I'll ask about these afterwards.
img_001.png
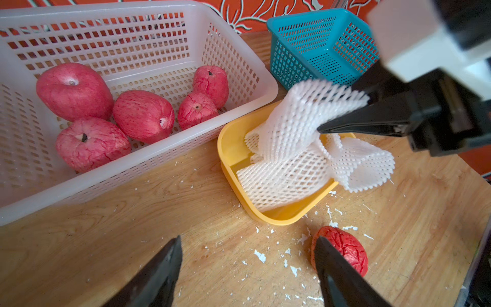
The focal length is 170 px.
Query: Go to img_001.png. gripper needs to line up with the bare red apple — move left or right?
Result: Left
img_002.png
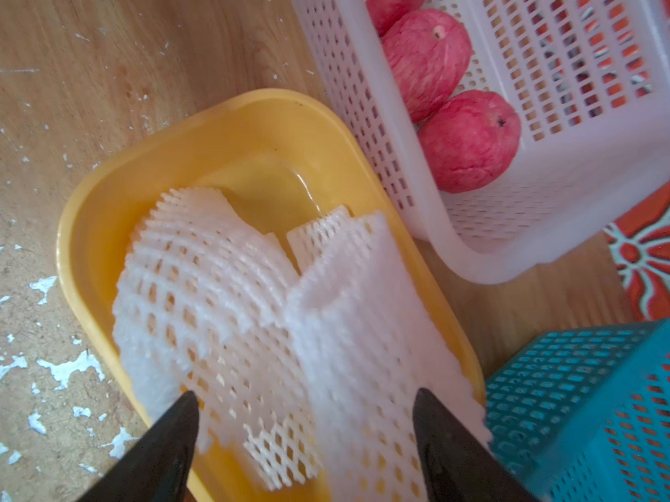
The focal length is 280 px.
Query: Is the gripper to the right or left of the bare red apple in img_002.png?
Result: Left
